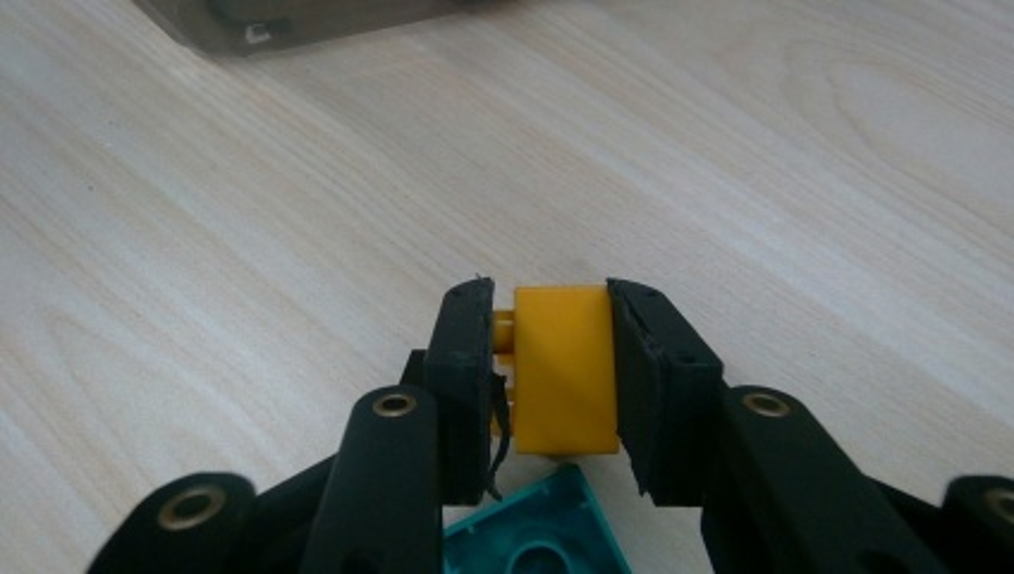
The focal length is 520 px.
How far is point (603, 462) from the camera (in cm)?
12.4
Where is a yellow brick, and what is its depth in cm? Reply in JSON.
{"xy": [565, 364], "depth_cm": 9.2}
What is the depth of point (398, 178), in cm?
14.8
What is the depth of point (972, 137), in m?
0.147
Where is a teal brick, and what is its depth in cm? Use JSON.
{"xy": [539, 532], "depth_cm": 10.0}
